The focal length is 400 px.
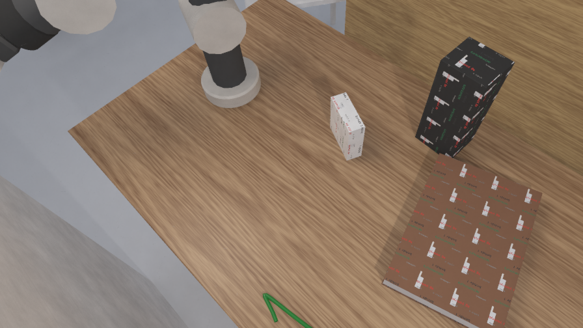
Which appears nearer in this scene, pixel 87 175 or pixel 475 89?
pixel 475 89

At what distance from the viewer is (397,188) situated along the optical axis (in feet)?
2.259

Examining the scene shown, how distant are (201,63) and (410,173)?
50.2cm

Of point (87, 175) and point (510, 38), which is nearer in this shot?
point (510, 38)

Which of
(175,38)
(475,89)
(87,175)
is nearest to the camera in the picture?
(475,89)

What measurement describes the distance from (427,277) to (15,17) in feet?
2.155

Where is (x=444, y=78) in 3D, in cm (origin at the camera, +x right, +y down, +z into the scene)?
(22.5, -12.6, 59.0)

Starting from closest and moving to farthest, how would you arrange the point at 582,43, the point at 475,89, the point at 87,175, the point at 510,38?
1. the point at 475,89
2. the point at 582,43
3. the point at 510,38
4. the point at 87,175

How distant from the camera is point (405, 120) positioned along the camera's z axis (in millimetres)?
760

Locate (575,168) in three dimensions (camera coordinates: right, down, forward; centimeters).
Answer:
(74.7, 1.1, 105.4)

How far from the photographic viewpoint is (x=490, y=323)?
542 millimetres

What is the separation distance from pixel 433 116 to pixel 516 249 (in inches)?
9.33

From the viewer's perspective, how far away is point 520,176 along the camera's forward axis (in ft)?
2.242

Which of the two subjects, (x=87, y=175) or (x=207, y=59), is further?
(x=87, y=175)

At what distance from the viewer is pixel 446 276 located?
578mm

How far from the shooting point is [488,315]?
1.795ft

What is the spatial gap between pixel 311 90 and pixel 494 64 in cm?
35.1

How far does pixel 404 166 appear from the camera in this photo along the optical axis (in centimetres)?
71.0

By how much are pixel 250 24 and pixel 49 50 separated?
170.3 centimetres

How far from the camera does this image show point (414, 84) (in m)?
0.803

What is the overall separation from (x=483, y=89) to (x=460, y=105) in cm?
5.4

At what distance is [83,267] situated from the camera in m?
0.775

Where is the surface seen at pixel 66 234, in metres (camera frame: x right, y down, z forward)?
(-0.486, 0.152, 0.863)
